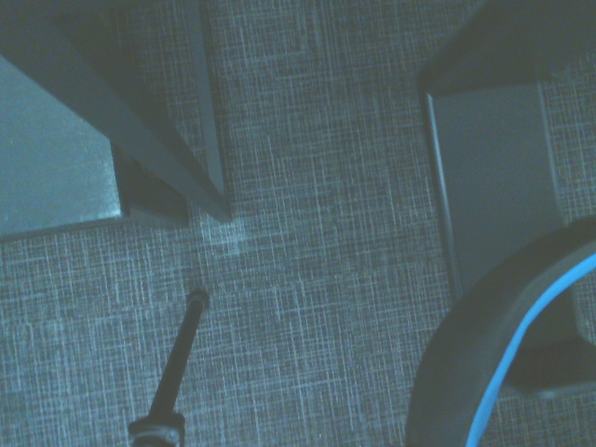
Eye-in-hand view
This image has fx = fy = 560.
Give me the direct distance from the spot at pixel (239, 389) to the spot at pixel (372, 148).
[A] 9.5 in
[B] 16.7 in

[B]

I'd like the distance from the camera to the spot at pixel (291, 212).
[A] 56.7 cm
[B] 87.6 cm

[B]

